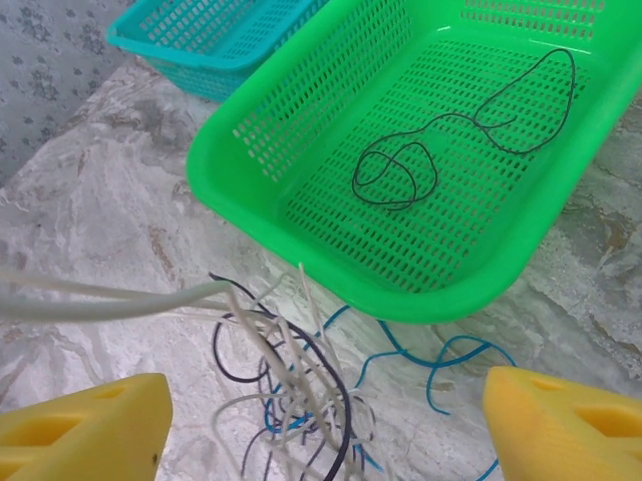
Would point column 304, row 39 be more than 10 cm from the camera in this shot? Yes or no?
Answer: Yes
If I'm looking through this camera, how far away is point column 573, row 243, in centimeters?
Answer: 28.7
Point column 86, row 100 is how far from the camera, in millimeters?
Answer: 616
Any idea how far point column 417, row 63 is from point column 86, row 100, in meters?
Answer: 0.515
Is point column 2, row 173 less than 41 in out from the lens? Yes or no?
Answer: Yes
